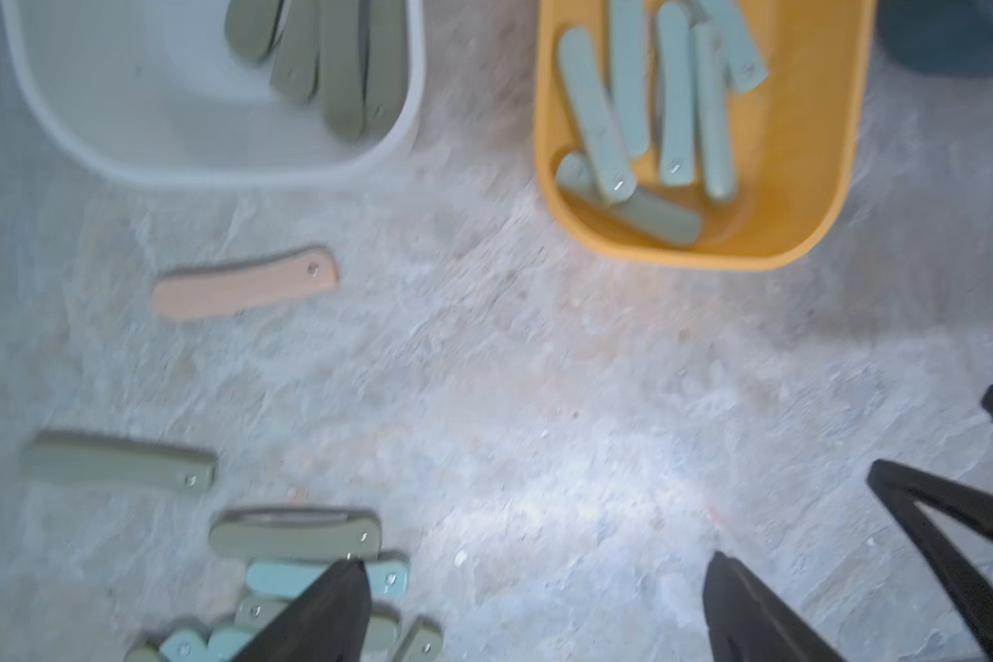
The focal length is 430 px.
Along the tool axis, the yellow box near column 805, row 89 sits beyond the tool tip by 0.21 metres.
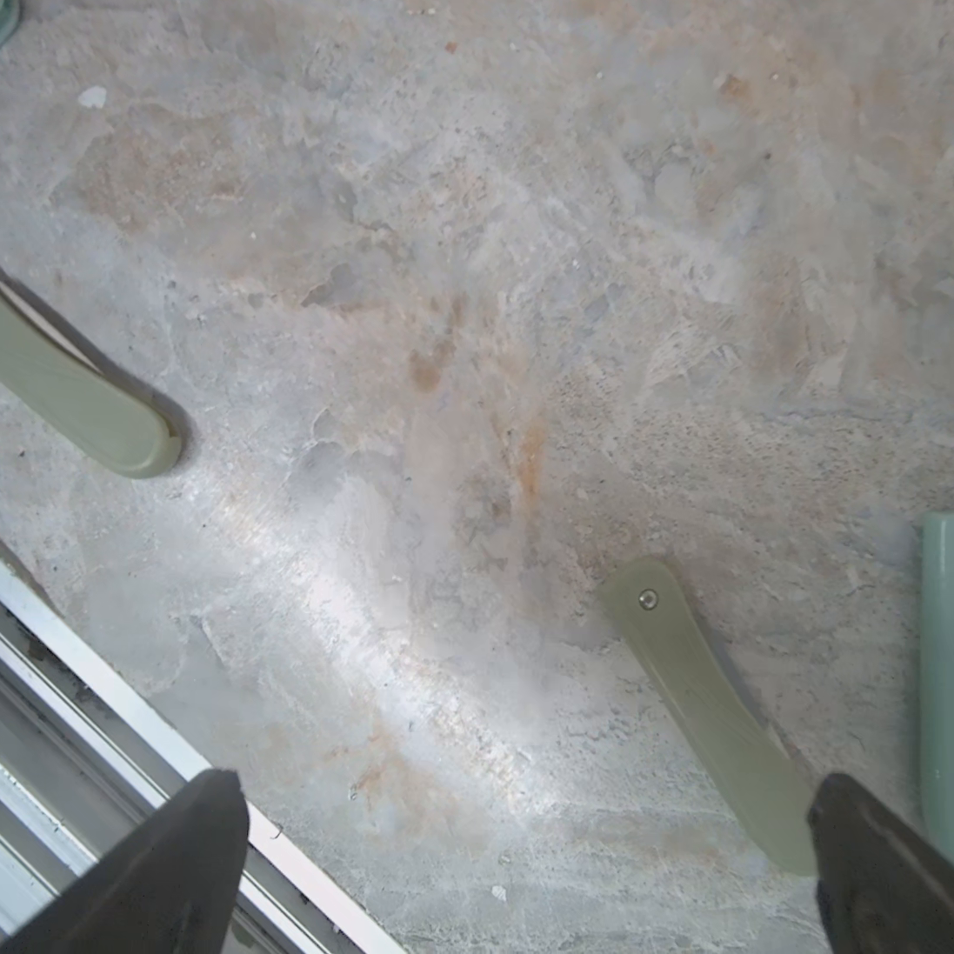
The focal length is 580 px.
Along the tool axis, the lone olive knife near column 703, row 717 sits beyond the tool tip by 0.06 metres.
